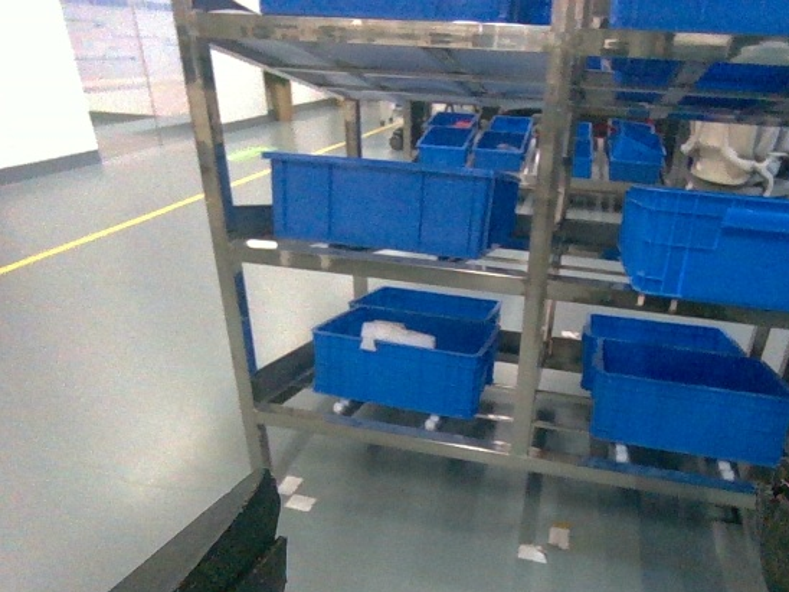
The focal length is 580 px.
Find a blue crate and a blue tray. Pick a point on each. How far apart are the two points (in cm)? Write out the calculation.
Blue crate: pixel (696, 245), depth ≈ 89.6 cm
Blue tray: pixel (442, 380), depth ≈ 137.2 cm
Offset across the image ≈ 47.4 cm
Depth offset = 137.2 - 89.6 = 47.6 cm
Total distance = √(offset across the image² + depth offset²) = √(47.4² + 47.6²) = 67.2 cm
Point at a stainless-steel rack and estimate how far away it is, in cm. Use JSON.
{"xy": [529, 425], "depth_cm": 124.3}
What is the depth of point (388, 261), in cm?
114.5
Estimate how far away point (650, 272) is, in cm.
93.0
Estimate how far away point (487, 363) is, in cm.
147.4
